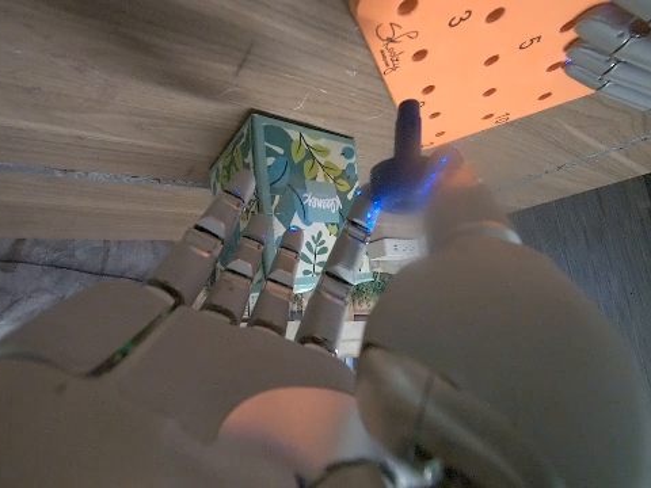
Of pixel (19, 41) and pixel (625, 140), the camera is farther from pixel (625, 140).
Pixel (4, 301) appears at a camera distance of 38.8 cm.
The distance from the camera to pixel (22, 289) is 40.4 cm.
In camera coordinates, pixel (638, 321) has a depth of 139.8 cm.
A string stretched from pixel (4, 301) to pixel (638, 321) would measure 201.3 cm.
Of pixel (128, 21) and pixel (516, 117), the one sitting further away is pixel (516, 117).
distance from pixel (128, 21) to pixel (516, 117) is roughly 30.4 cm
